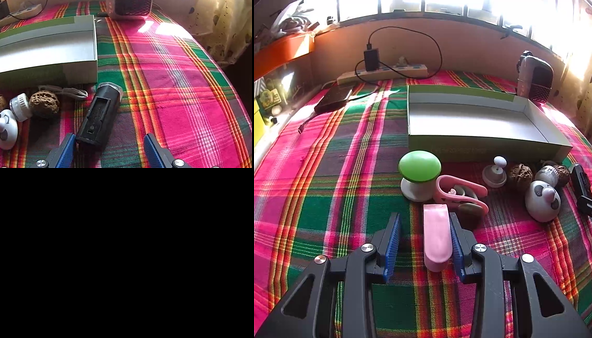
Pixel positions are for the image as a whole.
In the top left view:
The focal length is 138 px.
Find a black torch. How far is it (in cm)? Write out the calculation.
Pixel: (99, 116)
Endpoints: (88, 109), (115, 119)
Span in the image = sqrt((115 - 88)^2 + (119 - 109)^2) = 29 px
Actual span: about 2.6 cm
Depth = focal length * actual span / span in the image = 138 * 2.6 / 29 = 12.4 cm
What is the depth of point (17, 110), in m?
0.116
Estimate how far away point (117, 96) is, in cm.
13.6
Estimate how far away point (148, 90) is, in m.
0.165
